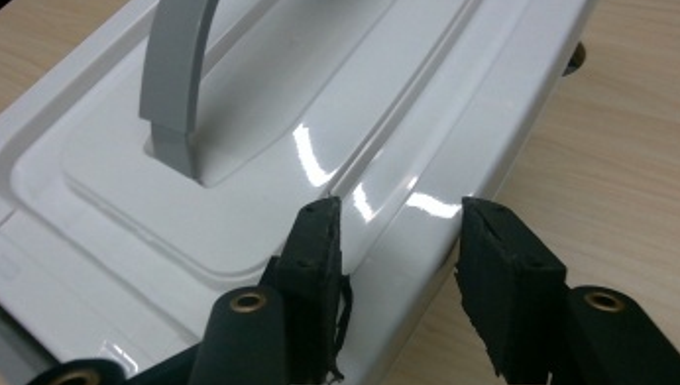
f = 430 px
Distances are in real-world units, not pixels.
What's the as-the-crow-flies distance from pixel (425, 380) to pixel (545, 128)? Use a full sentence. Pixel (545, 128) lies at a distance from pixel (425, 380) of about 172 mm.
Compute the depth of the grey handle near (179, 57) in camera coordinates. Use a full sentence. Looking through the camera, the grey handle near (179, 57) is about 159 mm away.
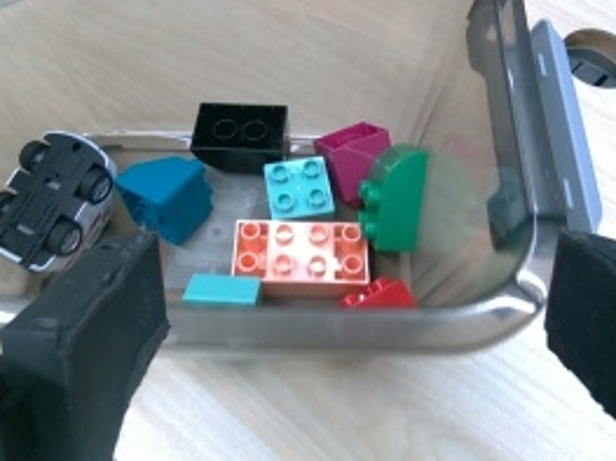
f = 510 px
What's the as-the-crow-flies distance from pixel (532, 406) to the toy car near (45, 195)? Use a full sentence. The toy car near (45, 195) lies at a distance from pixel (532, 406) of about 247 mm.
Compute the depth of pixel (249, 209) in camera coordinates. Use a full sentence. Looking through the camera, pixel (249, 209) is about 276 mm away.
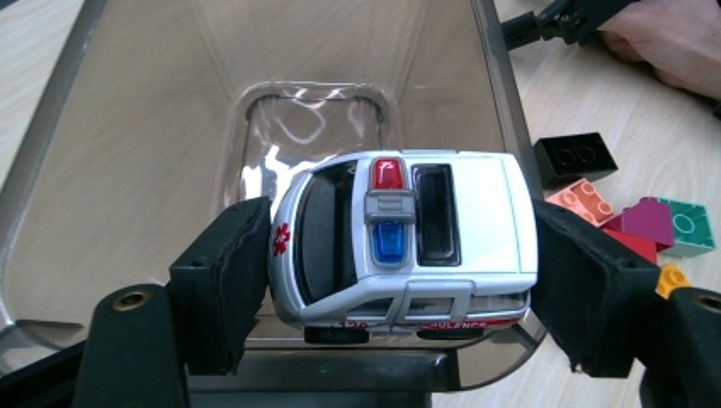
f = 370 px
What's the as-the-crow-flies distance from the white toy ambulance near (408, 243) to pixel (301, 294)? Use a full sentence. Pixel (301, 294) lies at a distance from the white toy ambulance near (408, 243) of about 25 mm.
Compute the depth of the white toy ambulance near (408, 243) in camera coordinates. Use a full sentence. Looking through the camera, the white toy ambulance near (408, 243) is about 76 mm away.
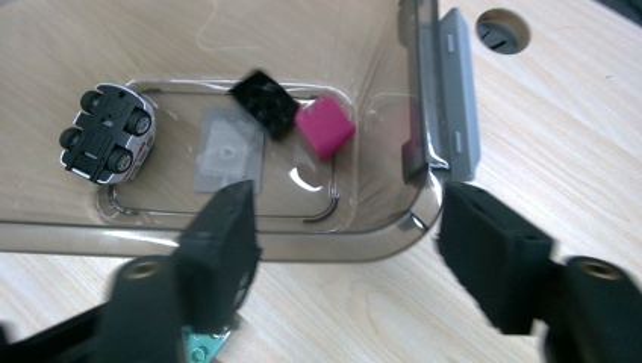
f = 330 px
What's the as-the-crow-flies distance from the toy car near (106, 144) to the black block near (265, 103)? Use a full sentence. The black block near (265, 103) lies at a distance from the toy car near (106, 144) of about 109 mm.
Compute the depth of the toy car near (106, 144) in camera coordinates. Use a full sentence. Looking through the camera, the toy car near (106, 144) is about 214 mm away.
